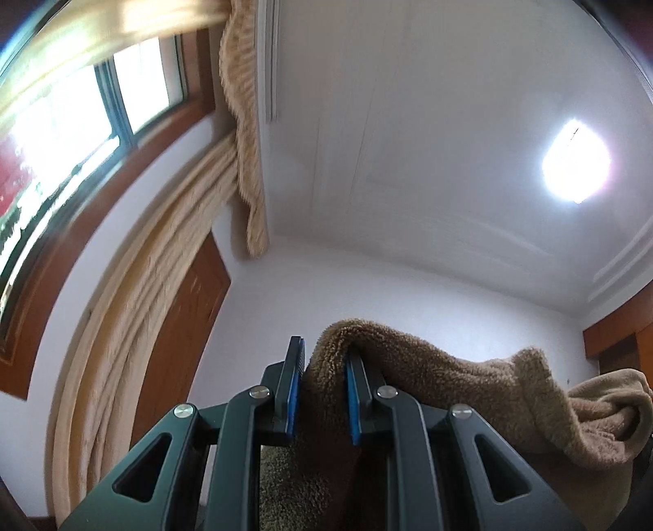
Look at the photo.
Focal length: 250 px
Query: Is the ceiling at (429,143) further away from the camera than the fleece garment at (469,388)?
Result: Yes
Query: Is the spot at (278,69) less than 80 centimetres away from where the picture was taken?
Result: No
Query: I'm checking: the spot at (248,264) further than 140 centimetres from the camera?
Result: Yes
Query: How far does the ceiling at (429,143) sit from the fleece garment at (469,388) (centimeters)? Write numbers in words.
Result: Two hundred twelve centimetres
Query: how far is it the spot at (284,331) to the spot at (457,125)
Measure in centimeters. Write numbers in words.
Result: Two hundred fifteen centimetres
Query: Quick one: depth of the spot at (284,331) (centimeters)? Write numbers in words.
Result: One hundred ninety-four centimetres
